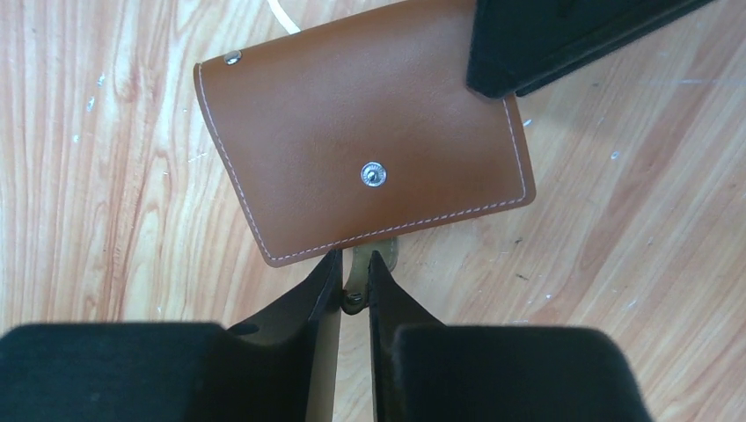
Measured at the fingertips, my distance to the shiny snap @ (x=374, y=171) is 0.038 m.
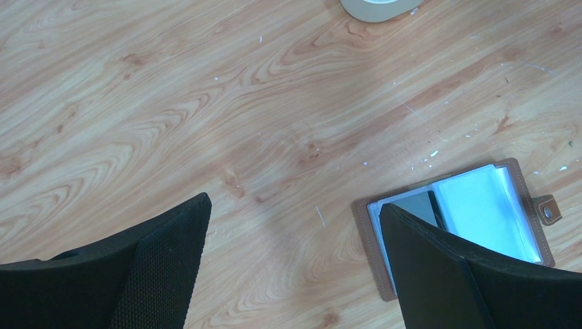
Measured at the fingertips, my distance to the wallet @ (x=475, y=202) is 0.216 m.
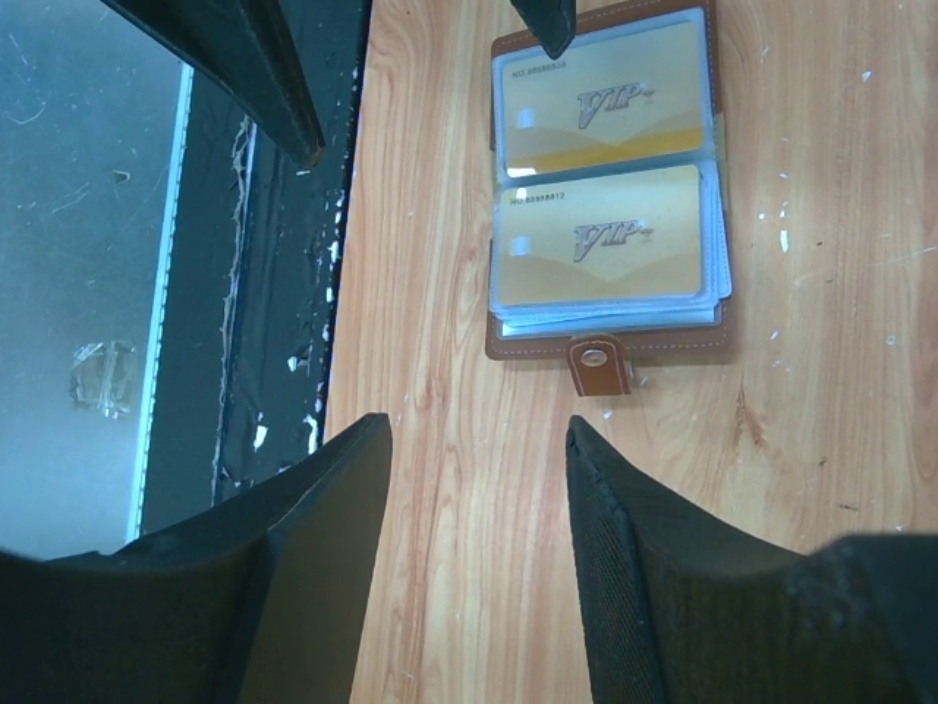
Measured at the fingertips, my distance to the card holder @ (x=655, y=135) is 0.172 m.
